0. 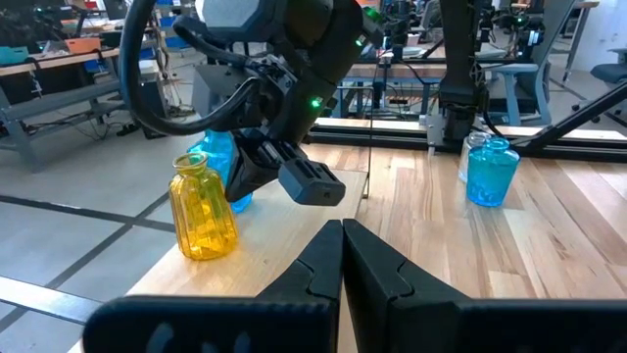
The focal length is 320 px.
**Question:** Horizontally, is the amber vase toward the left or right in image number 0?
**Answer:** left

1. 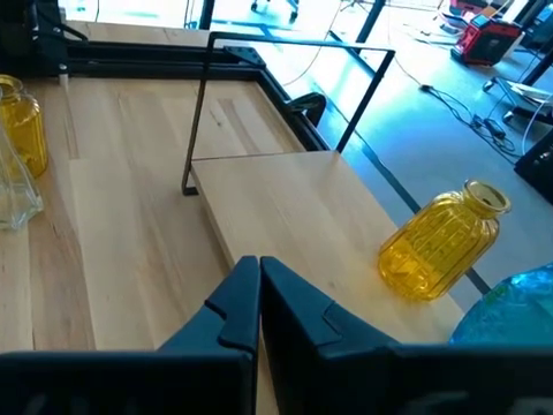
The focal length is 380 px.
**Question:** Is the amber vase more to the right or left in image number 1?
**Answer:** right

